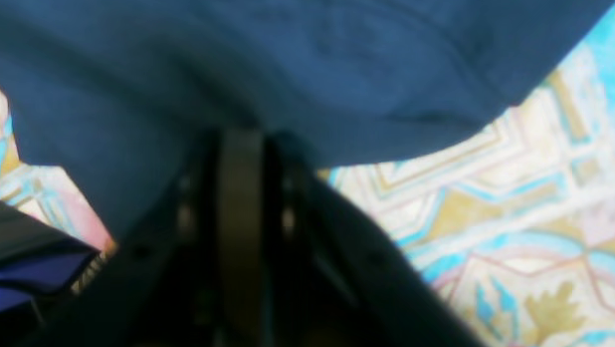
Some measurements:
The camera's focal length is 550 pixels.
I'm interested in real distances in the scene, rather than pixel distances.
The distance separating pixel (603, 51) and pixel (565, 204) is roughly 0.045 metres.
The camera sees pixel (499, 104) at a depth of 0.162 metres.
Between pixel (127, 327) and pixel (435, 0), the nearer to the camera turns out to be pixel (127, 327).
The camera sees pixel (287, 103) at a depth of 0.158 metres.
